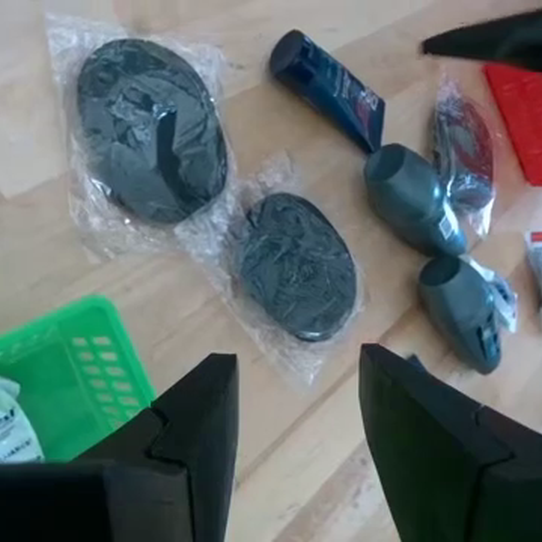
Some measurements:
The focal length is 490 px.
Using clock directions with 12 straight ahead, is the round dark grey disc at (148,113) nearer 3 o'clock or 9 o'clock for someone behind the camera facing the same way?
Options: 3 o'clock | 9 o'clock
9 o'clock
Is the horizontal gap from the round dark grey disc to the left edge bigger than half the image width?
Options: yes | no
no
